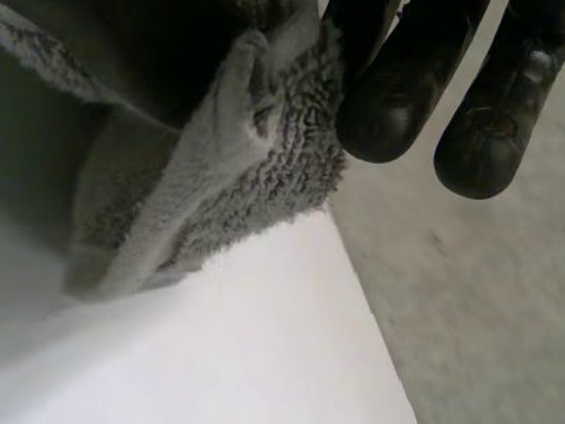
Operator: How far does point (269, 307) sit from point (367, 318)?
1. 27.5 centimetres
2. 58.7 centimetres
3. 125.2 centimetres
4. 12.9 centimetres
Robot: 1
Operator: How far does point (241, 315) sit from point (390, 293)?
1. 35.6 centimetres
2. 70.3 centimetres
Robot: 1
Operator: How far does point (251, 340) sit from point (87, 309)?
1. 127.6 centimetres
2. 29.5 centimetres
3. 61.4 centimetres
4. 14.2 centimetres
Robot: 4
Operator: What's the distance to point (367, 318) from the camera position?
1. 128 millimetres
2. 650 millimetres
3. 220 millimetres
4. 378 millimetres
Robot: 2
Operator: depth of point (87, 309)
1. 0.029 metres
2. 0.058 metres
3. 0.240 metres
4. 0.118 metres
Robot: 3
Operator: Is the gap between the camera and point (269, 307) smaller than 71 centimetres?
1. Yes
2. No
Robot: 1
